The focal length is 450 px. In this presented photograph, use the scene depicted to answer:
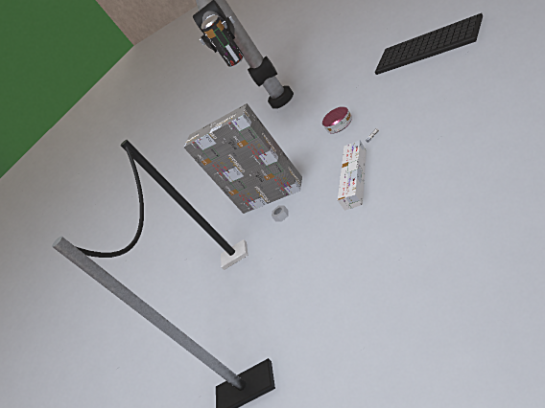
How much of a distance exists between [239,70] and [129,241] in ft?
3.75

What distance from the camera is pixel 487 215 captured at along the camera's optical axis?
31.69 inches

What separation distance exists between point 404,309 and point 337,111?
0.72 meters

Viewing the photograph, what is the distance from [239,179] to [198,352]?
55.6 cm

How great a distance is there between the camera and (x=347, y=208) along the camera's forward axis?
1.04m

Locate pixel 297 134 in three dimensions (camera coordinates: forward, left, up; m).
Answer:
(1.452, -0.081, 0.223)

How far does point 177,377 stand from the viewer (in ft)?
3.21

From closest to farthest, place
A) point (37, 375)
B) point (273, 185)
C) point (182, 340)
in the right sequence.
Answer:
point (182, 340)
point (273, 185)
point (37, 375)

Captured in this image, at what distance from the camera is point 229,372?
0.81 meters

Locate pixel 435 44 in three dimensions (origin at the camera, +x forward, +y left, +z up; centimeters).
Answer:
(130.6, -46.6, 45.8)

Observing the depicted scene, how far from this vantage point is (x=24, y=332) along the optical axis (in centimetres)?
161.8

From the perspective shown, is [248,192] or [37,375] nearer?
[248,192]

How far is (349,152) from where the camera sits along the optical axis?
1.14 meters

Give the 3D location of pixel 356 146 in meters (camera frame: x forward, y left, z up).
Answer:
(1.138, -0.210, 0.146)

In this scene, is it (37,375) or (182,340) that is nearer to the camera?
(182,340)

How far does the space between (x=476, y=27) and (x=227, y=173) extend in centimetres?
78.8

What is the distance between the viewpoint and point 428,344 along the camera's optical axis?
2.300 ft

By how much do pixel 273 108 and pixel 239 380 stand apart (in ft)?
3.66

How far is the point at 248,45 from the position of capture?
1591mm

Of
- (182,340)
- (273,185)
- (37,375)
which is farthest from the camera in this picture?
(37,375)

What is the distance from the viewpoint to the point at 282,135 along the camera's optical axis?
1513mm

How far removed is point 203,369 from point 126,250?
0.35m
